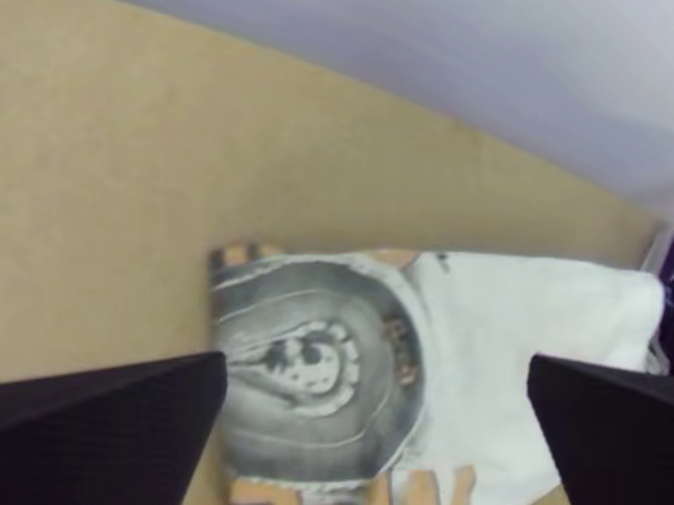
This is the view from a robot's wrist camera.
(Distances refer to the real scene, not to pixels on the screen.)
Operator: What's the length of the vector from pixel x=51, y=115 to pixel x=616, y=378? Roughly is fine. Tell me briefly.
Robot: Best guess: 363mm.
Operator: I want to know how far pixel x=558, y=0 is from the camera. Roughly is fine. Tell me briefly.
Robot: Somewhere near 463mm.
Operator: Tell me the distance from the viewpoint to pixel x=281, y=181. Roughly is fine. Answer in a sentence.
Robot: It's about 398mm away.
Operator: Which has the lower depth value, pixel x=419, y=247 or pixel x=616, y=378? Answer in a sentence.
Robot: Pixel x=616, y=378 sits closer.
Operator: how far is pixel x=558, y=0 from pixel x=227, y=51 in real life
Roughly is fine. Tell me briefly.
Robot: Roughly 346mm.
Operator: Next: pixel x=540, y=368 or pixel x=51, y=115, which is closer to the camera? Tell me briefly.
Robot: Pixel x=540, y=368.
Operator: What's the distance between pixel x=281, y=181 and pixel x=540, y=368? Roughly is fine. Answer in a sentence.
Robot: That's roughly 317mm.
Operator: If I'm looking through this camera, how far away is pixel x=227, y=51? Roughly is fine. Answer in a sentence.
Robot: That's 390mm.
